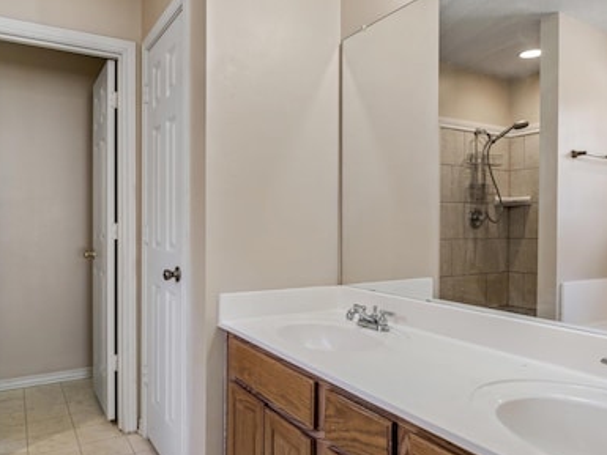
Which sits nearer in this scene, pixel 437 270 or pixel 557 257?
pixel 557 257

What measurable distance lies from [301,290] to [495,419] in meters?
1.07

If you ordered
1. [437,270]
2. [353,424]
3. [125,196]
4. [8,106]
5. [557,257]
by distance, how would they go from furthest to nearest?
[8,106] → [125,196] → [437,270] → [557,257] → [353,424]

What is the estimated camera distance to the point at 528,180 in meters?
1.40

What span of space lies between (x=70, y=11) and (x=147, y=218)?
1.14 m

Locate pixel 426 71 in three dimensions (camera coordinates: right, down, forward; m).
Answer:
(0.45, -0.57, 1.73)

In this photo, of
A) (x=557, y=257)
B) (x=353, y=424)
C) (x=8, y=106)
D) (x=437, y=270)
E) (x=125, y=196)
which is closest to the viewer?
(x=353, y=424)

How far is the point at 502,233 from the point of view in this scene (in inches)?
58.2

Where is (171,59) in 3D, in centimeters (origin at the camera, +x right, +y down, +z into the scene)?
(-60, -76, 208)

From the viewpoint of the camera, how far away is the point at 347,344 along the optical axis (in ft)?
5.47

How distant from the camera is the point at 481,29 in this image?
1.52 m

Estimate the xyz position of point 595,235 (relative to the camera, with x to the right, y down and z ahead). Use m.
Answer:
(0.76, 0.02, 1.26)

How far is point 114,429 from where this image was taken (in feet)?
8.45

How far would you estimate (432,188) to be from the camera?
171 centimetres

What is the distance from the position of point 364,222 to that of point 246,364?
76 centimetres

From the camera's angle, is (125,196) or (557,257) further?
(125,196)

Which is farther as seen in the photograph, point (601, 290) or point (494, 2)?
point (494, 2)

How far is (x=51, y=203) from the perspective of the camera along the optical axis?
3.18 m

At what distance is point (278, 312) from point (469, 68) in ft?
3.66

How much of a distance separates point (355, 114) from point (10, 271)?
2556 mm

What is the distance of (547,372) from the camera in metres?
1.22

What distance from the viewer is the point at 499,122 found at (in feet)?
4.86

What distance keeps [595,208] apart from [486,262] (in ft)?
1.17
